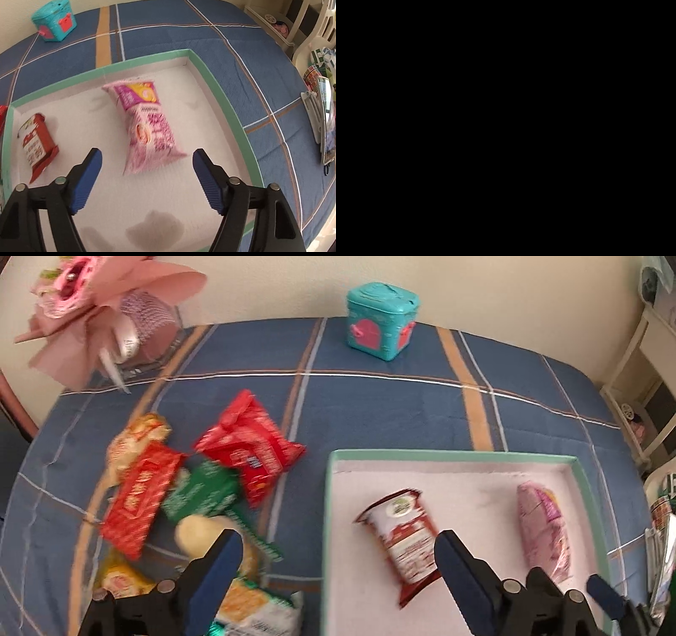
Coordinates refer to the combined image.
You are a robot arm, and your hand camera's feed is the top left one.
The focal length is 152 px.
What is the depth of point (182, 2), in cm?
33.7
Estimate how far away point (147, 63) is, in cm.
20.0
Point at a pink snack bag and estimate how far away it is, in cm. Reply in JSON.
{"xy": [148, 128], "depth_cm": 13.2}
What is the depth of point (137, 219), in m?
0.127
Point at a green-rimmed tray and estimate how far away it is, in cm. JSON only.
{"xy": [224, 105], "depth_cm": 16.0}
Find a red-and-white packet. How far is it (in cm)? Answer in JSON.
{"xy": [38, 145], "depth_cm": 14.2}
